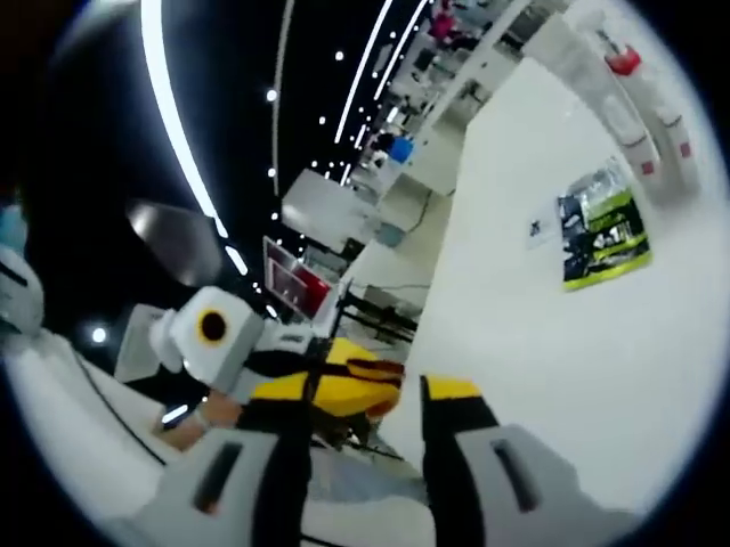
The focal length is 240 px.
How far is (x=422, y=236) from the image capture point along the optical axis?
3293 millimetres

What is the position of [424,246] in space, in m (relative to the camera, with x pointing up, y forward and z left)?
(0.312, 3.024, -0.756)

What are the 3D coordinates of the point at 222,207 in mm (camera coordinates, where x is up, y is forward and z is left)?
(950, 3055, 2165)

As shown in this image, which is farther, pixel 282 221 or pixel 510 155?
pixel 282 221

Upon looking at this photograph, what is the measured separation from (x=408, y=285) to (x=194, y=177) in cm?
229.5

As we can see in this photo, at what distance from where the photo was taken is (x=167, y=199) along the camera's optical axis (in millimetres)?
1838

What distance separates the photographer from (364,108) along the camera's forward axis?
4951 mm

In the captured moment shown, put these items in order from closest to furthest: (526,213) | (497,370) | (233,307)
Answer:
(233,307) < (497,370) < (526,213)

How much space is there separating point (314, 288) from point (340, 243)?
4.242 metres

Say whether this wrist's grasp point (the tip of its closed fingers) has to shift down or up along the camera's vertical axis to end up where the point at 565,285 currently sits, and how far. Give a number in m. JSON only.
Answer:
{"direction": "up", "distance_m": 0.039}

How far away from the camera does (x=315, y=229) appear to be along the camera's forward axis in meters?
4.787

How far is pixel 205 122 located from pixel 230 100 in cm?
39.8

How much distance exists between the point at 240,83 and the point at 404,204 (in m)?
3.004

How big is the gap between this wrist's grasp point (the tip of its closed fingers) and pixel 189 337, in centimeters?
14.8

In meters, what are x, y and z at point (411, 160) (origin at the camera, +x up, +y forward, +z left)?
(1.342, 2.643, -0.542)

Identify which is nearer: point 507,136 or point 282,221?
point 507,136

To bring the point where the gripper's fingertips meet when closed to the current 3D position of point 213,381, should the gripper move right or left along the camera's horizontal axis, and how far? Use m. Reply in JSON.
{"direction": "left", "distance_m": 0.129}

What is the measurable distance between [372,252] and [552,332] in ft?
6.296

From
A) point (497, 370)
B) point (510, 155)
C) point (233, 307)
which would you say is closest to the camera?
point (233, 307)

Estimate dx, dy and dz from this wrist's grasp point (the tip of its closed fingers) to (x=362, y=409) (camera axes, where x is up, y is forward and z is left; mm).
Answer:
(-30, 1, 14)

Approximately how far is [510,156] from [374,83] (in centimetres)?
593.4

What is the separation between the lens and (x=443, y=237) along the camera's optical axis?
257.4cm

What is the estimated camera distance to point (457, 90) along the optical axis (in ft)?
5.607

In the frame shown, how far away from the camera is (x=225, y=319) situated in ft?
0.540

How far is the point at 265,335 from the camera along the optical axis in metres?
0.195

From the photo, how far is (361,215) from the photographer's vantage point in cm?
464.8

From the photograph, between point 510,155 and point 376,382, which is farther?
point 510,155
